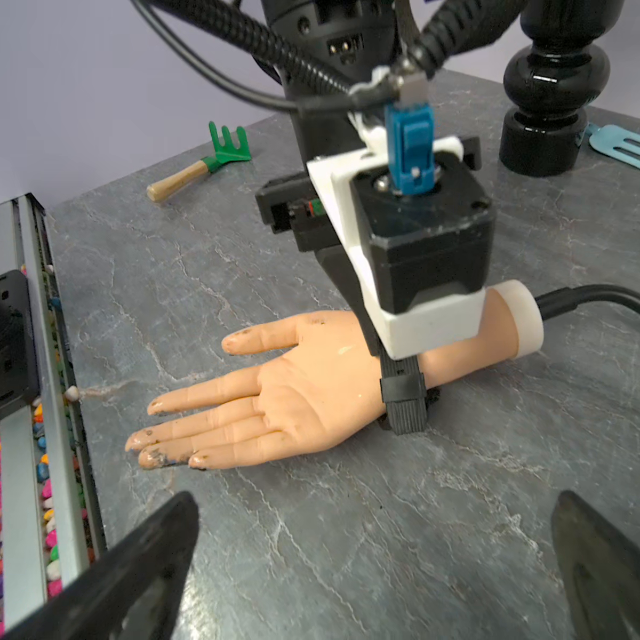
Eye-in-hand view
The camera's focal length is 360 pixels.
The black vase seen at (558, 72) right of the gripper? Yep.
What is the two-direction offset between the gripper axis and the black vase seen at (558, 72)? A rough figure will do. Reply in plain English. To center the black vase seen at (558, 72) on the tool axis, the gripper moves 18cm to the right and 13cm up.
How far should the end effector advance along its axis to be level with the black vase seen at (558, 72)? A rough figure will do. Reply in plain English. Along the tool axis, the black vase seen at (558, 72) sits beyond the tool tip by 36cm.
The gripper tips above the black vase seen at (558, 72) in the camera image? Nope.
